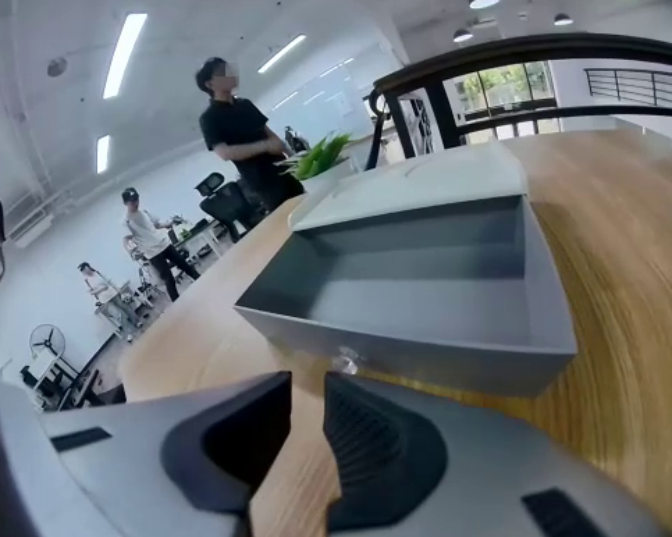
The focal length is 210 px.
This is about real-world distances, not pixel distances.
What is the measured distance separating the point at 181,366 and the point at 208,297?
0.186 m

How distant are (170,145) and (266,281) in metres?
6.097

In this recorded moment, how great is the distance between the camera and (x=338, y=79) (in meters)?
3.635

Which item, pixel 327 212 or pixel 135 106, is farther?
pixel 135 106

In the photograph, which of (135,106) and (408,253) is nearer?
(408,253)

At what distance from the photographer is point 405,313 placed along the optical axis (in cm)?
17.8

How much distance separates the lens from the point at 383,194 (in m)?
0.224

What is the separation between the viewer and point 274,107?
13.704 ft

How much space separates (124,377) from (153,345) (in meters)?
0.092

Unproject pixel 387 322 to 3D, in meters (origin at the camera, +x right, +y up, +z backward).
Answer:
(0.045, -0.046, -0.180)

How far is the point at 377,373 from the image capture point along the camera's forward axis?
6.01 inches

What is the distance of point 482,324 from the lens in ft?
0.466

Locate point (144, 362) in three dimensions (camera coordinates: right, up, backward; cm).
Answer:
(-35.9, -18.3, -28.1)

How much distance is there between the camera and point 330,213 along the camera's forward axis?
9.49 inches

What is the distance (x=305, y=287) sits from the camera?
253mm

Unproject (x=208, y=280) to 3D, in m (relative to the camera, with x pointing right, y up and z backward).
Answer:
(-0.330, -0.031, -0.481)

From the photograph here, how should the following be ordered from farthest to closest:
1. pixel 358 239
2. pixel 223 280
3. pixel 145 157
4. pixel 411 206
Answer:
pixel 145 157 > pixel 223 280 > pixel 358 239 > pixel 411 206

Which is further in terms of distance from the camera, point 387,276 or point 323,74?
point 323,74

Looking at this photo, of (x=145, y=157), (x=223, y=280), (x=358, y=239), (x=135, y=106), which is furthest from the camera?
(x=145, y=157)

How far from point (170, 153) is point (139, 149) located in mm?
757

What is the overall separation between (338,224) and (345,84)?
17.059 ft

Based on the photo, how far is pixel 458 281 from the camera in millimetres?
175

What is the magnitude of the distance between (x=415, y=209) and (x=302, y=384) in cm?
18.9
